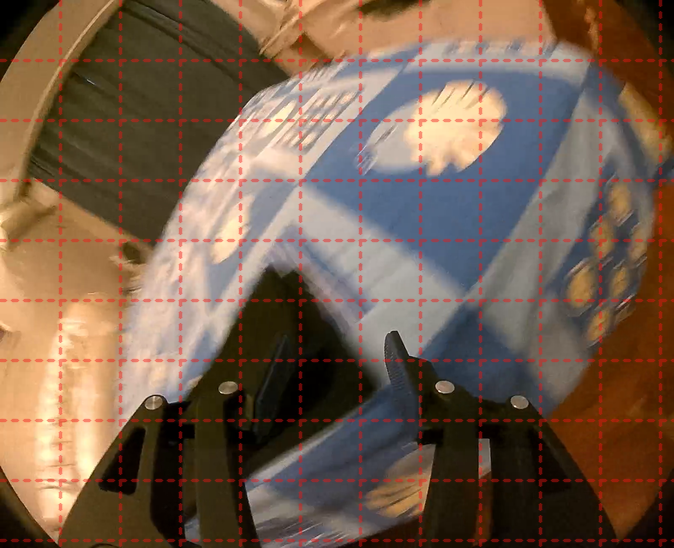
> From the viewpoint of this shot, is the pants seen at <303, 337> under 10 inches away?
Yes.
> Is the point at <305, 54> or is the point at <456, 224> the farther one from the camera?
The point at <305, 54>.
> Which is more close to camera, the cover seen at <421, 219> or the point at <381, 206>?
The cover seen at <421, 219>.
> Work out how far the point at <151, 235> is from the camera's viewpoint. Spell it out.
Ninety-seven inches.
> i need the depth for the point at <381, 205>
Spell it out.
Seven inches.
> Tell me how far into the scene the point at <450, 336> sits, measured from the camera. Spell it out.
Five inches.
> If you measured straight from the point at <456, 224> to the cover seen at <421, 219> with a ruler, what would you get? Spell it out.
One inch.
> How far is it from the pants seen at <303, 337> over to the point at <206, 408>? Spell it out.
Five inches.
